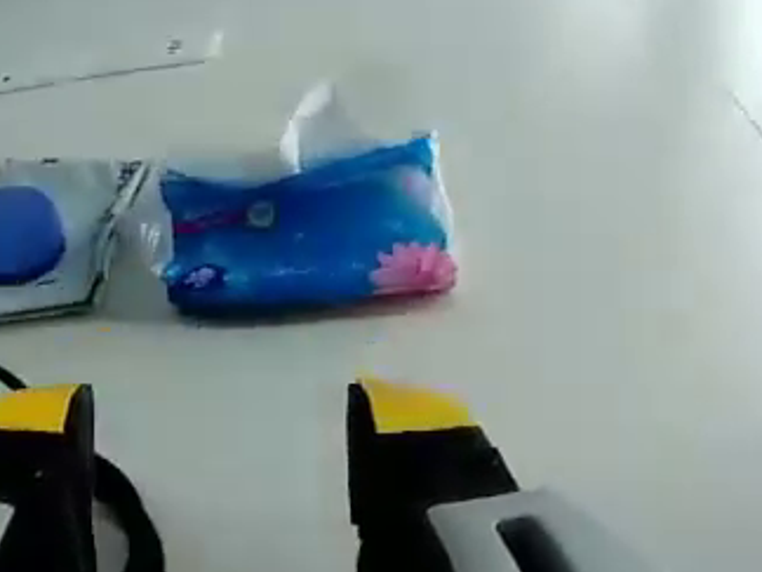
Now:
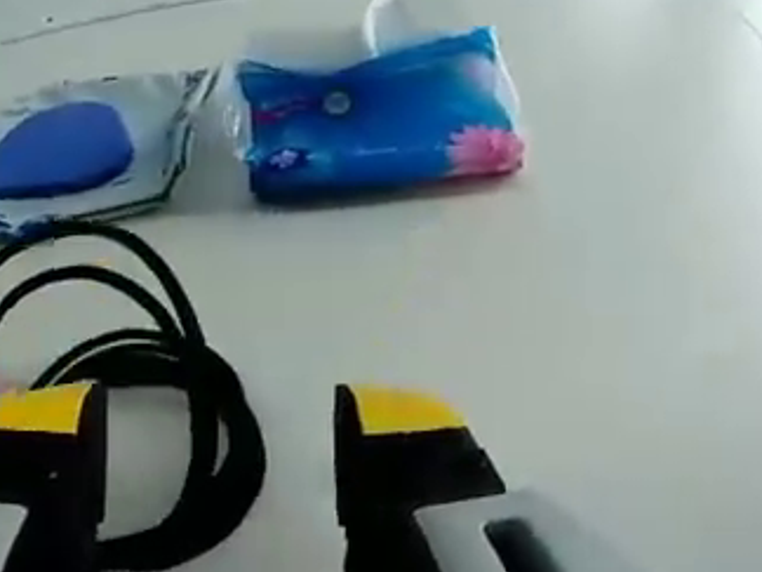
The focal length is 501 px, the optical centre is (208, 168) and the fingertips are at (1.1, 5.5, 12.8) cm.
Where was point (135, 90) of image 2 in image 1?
[72, 177]
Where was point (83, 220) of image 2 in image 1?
[12, 318]
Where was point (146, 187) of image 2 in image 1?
[71, 290]
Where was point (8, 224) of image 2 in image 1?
out of view
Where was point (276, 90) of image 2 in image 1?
[197, 201]
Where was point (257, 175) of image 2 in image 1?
[175, 291]
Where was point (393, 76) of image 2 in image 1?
[322, 189]
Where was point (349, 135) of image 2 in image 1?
[270, 253]
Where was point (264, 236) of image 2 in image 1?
[186, 352]
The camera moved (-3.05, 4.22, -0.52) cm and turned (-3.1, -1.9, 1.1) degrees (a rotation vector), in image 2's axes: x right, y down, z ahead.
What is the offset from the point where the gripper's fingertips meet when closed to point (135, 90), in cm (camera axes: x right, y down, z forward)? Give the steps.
Match in image 1: (72, 177)
Lens distortion: small
Corrected for the turn = (72, 177) rotated by (3.1, 1.9, -1.1) degrees = (90, 152)
Shift in y = 152 − 90 = 62 px
Pixels from centre = 152 − 168 = -16 px
Depth = (focal length × move down − pixels from centre × move ahead) ÷ shift = (501 × 4.22 − (-16) × (-0.52)) ÷ 62 = (2114.22 − 8.32) ÷ 62 = 2105.9 ÷ 62 = 34.0 cm
Right of the camera = (x − centre x) × depth ÷ focal length = (135 − 208) × 34.0 ÷ 501 = -5.0 cm
Down from the camera = (y − centre y) × depth ÷ focal length = (90 − 168) × 34.0 ÷ 501 = -5.3 cm
Offset = (right, down, depth) − fingertips = (-5.0, -5.3, 34.0) − (1.1, 5.5, 12.8) = (-6.1, -10.8, 21.2) cm
Between the fingers? no
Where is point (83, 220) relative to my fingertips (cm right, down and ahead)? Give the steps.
Match in image 1: (12, 318)
Lens distortion: too large to triangulate
Estimated depth ≈ 27.1 cm
Right of the camera ≈ -6.9 cm
Down from the camera ≈ 2.9 cm
Offset = (right, down, depth) − fingertips = (-6.9, 2.9, 27.1) − (1.1, 5.5, 12.8) = (-8.0, -2.6, 14.3) cm
Between the fingers? no
